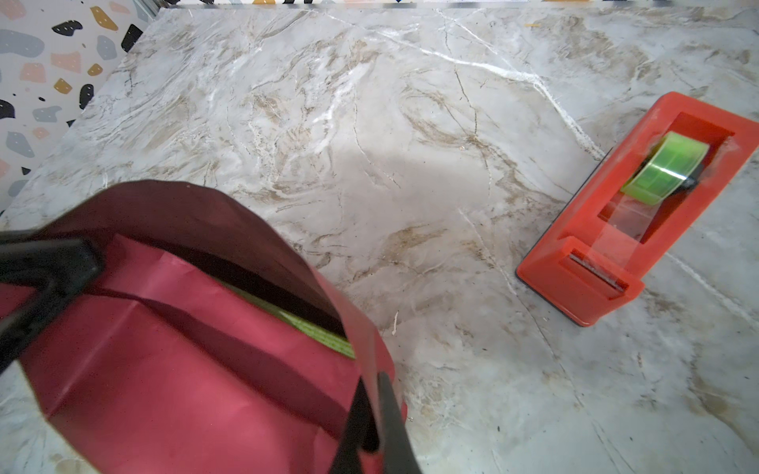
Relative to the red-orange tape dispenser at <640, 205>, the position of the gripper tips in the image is lower.
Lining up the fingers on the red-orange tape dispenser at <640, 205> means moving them 17 centimeters right and 3 centimeters up.
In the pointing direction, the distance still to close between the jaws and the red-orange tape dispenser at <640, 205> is 9 centimeters.
